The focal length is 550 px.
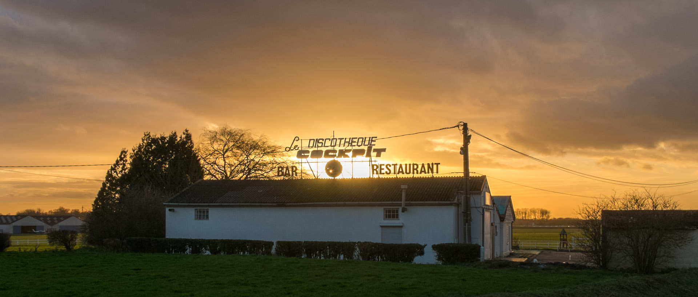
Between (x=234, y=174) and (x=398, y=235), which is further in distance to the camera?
(x=234, y=174)

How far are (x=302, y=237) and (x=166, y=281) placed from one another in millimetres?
16859

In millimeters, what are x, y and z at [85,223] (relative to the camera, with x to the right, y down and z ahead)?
(-20257, 5768, 42406)

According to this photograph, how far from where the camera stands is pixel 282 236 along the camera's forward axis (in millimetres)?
34000

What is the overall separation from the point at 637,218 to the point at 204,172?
45926 mm

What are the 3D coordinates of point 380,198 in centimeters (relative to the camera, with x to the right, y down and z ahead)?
(184, 294, 3228)

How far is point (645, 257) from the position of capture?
2148 centimetres

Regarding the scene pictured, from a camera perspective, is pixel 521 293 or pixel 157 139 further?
pixel 157 139

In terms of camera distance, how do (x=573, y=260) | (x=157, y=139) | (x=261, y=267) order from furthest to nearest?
(x=157, y=139), (x=573, y=260), (x=261, y=267)

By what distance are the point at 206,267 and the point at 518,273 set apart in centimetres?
1138

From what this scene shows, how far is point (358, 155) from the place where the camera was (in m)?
39.4

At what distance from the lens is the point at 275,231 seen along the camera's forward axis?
3422 cm

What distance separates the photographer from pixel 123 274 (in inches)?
729

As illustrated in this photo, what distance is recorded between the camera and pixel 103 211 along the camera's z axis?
4025 centimetres

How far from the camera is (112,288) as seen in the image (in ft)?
49.7

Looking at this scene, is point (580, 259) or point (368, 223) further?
point (368, 223)

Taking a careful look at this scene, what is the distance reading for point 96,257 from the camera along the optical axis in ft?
83.3

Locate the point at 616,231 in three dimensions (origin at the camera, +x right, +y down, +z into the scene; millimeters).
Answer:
(10843, 3346, 22328)

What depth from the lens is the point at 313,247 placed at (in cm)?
2636

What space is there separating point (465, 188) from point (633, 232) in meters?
8.26

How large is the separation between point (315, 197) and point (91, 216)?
60.2 ft

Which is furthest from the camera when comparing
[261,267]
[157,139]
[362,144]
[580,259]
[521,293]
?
[157,139]

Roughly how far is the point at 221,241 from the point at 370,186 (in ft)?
34.7
